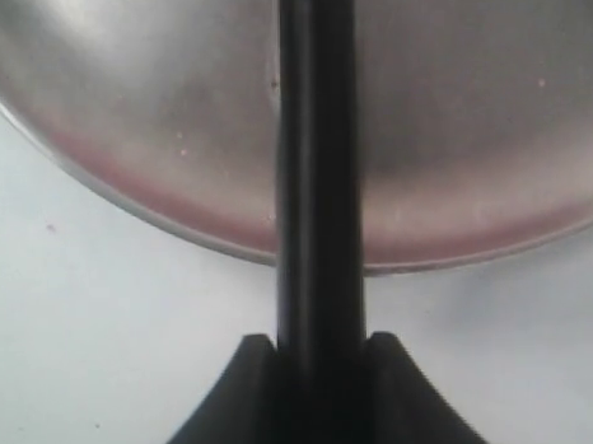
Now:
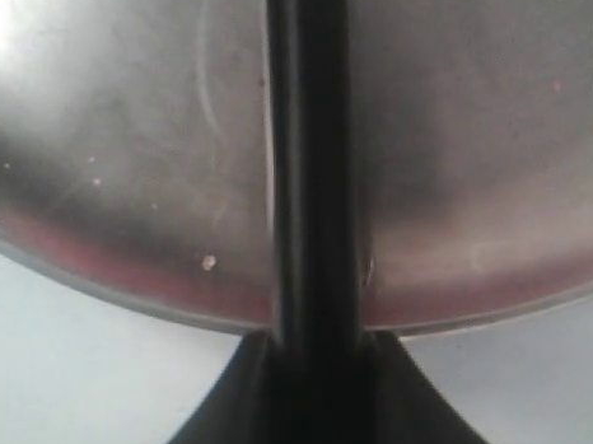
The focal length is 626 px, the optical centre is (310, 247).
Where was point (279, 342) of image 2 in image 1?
moved
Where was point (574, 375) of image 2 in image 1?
[551, 332]
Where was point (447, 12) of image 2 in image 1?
[456, 52]
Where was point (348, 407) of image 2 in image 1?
on the gripper
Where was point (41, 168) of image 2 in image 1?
[147, 160]
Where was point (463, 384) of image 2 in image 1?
[465, 339]
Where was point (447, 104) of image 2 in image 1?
[455, 119]
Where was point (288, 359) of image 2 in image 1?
on the gripper
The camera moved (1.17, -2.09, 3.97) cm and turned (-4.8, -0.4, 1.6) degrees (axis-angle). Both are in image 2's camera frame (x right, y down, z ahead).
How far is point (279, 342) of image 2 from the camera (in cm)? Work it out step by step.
In image 1: it moved, so can't triangulate
Estimated depth: about 11.2 cm
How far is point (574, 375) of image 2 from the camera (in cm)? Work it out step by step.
In image 1: (551, 332)
Lens distortion: small
With the camera's turn undone = (551, 332) rotated by (4.8, 0.4, -1.6) degrees = (556, 272)
Disparity in y = 272 - 375 = -103 px
Pixels from centre = 272 - 247 = 25 px
Depth = (focal length * move down - pixels from centre * move ahead) / disparity = (626 * (-2.09) - 25 * 3.97) / (-103) = (-1308.34 - 99.25) / (-103) = -1407.59 / (-103) = 13.7 cm
